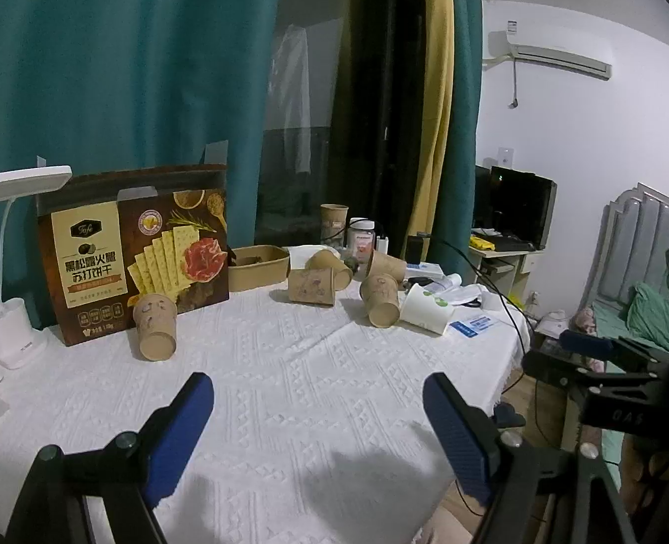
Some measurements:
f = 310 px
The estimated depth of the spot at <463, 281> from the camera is 1.30 metres.
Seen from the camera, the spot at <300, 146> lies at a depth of 1.45 metres.
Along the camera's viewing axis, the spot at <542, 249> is 1.62 metres out.
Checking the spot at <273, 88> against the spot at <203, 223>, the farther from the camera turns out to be the spot at <273, 88>.
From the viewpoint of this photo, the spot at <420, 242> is 0.75 metres away.
